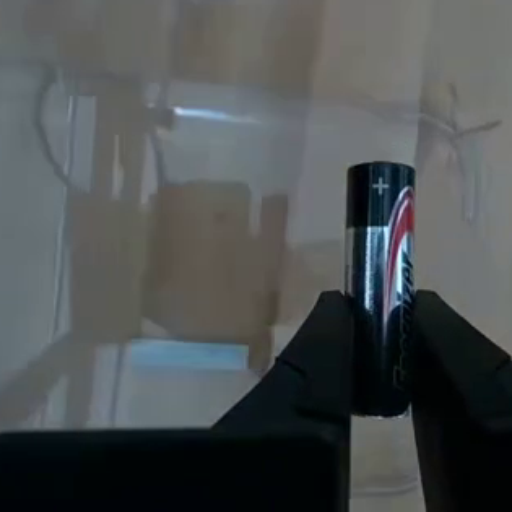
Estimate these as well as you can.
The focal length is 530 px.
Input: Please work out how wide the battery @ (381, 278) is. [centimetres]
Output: 1.2 cm
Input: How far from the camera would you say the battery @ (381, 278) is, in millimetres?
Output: 93 mm
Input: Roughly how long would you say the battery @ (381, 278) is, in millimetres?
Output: 44 mm
